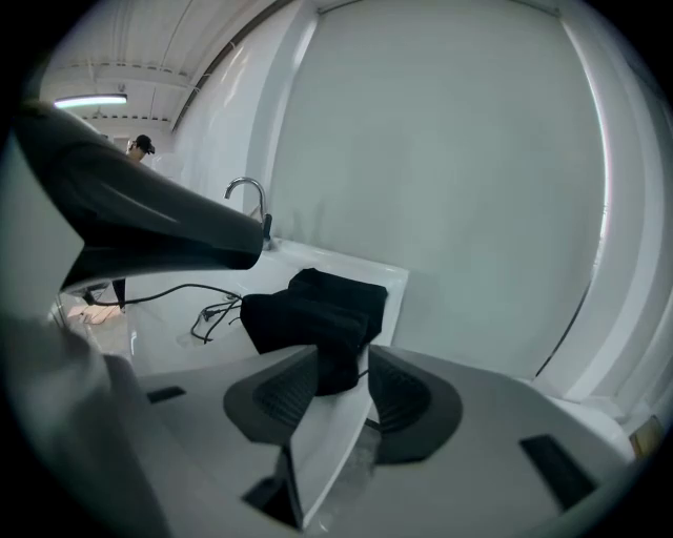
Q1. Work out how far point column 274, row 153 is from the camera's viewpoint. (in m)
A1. 0.686 meters

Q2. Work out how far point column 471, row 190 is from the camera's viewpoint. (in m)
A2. 0.392 meters

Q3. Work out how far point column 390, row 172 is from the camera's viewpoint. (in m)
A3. 0.494 meters

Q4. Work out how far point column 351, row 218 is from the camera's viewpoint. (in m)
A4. 0.598 meters

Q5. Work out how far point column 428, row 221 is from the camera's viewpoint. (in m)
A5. 0.480 meters

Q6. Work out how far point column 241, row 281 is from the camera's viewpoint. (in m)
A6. 0.552 meters

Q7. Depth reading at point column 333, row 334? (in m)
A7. 0.152 meters

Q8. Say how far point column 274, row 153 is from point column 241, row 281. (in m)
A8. 0.656 meters

